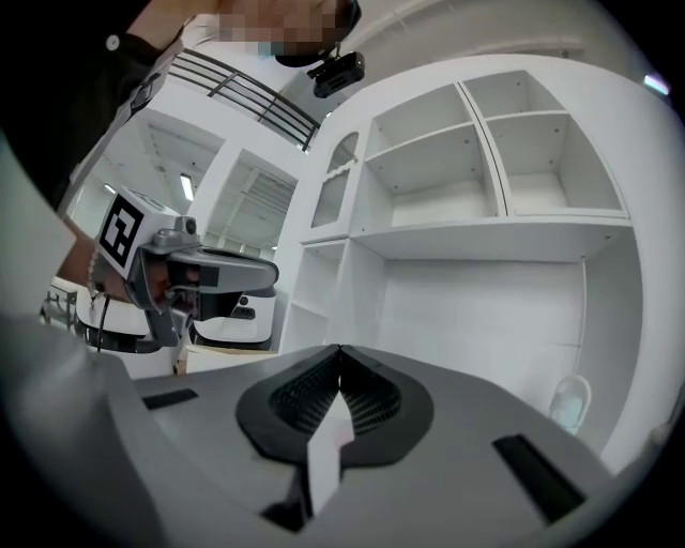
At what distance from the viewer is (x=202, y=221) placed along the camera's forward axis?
1223 millimetres

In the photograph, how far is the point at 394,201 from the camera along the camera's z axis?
2.341 ft

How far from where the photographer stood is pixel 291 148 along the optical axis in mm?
1795

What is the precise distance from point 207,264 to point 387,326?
63.8 cm

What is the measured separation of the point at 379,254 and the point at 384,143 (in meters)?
0.56

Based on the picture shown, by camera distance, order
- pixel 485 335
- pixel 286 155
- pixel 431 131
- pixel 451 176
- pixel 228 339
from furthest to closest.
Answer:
pixel 286 155
pixel 228 339
pixel 431 131
pixel 451 176
pixel 485 335

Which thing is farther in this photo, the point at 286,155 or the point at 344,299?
the point at 286,155

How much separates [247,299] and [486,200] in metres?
1.24

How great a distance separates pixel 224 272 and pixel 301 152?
96.48 inches

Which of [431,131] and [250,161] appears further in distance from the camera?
[250,161]

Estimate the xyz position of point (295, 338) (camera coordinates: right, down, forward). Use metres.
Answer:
(-0.207, 0.304, 0.678)

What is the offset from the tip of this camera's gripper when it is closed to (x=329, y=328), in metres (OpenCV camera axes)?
(-0.033, 0.121, 0.370)

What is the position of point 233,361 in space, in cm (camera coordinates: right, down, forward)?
(-41.1, 34.3, 49.9)

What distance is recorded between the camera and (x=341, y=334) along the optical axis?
50.5 centimetres

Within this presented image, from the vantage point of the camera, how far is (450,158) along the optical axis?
426 mm

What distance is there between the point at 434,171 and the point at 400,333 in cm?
63.4

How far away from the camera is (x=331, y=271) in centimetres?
81.0

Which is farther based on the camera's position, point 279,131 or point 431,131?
point 279,131

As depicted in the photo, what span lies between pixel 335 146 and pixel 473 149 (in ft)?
2.19

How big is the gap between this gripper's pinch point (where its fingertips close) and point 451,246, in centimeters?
44.6

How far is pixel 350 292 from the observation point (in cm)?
52.5

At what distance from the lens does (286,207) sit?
299.9cm

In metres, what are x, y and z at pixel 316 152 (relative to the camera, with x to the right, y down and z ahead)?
(-0.321, -1.464, 1.723)

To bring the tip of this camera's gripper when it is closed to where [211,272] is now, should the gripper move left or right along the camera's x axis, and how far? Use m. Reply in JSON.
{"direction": "left", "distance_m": 0.109}

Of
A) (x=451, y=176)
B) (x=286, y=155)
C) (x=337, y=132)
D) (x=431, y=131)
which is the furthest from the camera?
(x=286, y=155)

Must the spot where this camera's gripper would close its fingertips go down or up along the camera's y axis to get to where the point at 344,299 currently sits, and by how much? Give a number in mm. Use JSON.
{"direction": "down", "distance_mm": 36}

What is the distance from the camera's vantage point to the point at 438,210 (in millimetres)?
561
